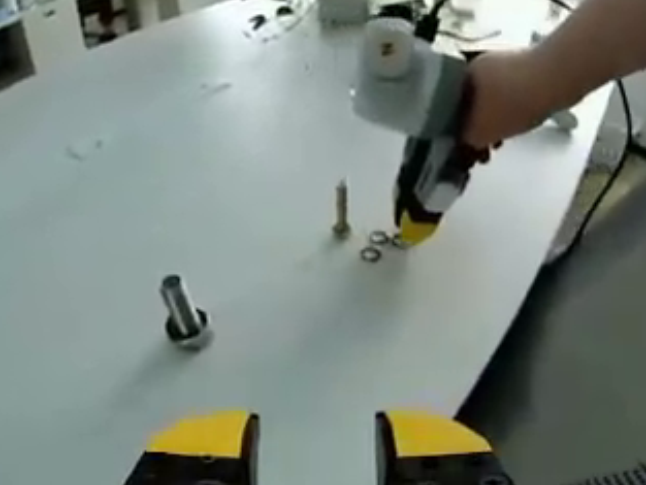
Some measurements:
Which is nearest the camera out of the spot at (x=287, y=366) and the spot at (x=159, y=83)?
spot at (x=287, y=366)
Kindly provide the distance between the spot at (x=203, y=283) and the spot at (x=259, y=44). Report lengths in centimetres. Leave out the unit.
68.8
Can you tell if the spot at (x=259, y=44) is more than 200 cm away from the camera?
no
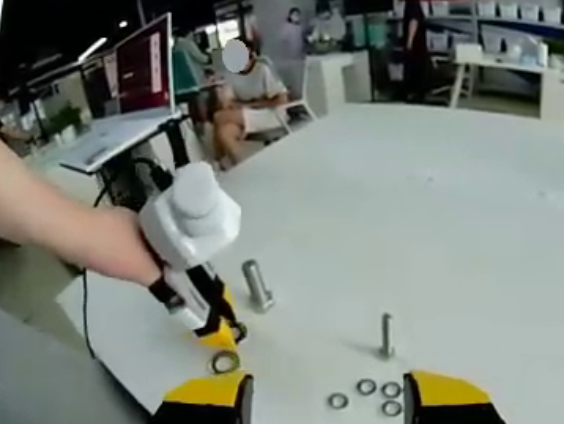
Which is nearest the camera out of the spot at (x=418, y=394) and the spot at (x=385, y=385)?
spot at (x=418, y=394)
Kindly provide the distance between the spot at (x=158, y=363) and the spot at (x=385, y=385). Report lengths in centimetres. Leave out the unit.
25.1
Can you tell if the spot at (x=158, y=363) is more than 45 cm away from the camera?
no
